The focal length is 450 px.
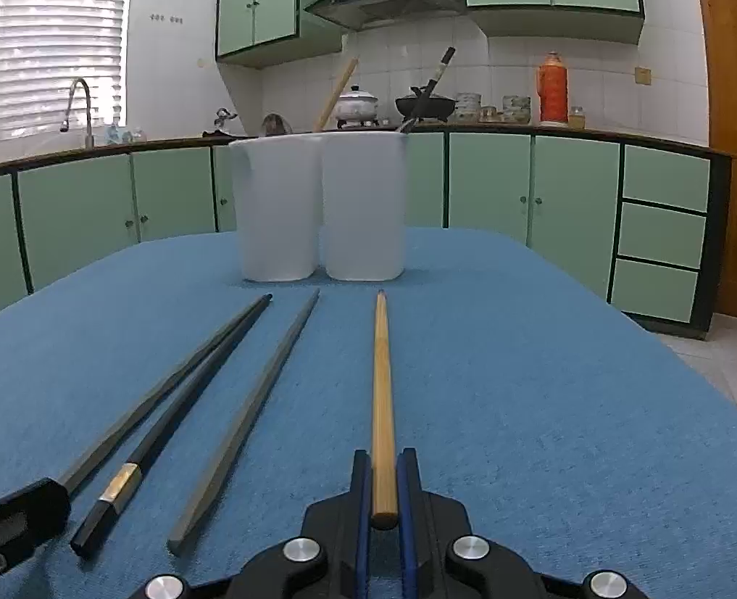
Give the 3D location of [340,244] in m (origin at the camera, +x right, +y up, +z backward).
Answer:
(-0.023, 0.045, -0.365)

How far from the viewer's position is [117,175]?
1.443 metres

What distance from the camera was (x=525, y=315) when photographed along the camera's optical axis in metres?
0.281

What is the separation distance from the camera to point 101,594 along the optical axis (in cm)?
8.4

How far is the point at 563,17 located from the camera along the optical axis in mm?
1578

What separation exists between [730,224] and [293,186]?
2.350 meters

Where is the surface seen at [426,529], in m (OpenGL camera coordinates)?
(0.011, -0.044, -0.077)

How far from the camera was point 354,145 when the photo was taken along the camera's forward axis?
0.337 m

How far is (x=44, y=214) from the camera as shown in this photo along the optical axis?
1.208 m

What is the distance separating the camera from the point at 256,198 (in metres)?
0.357

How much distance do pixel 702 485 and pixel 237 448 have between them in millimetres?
170

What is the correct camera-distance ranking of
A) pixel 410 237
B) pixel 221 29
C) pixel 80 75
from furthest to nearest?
pixel 221 29 → pixel 80 75 → pixel 410 237

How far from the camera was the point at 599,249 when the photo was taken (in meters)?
1.614

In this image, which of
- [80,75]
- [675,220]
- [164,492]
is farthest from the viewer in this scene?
[80,75]

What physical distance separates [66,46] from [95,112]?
0.405m

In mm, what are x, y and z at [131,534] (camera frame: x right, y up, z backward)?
(-73, -69, -107)

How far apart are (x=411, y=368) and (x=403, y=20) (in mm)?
2611

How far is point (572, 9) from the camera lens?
146.1 cm

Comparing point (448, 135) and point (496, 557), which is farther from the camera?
point (448, 135)

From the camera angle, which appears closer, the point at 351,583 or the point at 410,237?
the point at 351,583

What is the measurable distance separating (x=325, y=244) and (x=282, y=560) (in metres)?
0.320

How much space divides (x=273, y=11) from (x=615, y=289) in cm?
226.0

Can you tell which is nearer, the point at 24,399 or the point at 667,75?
the point at 24,399
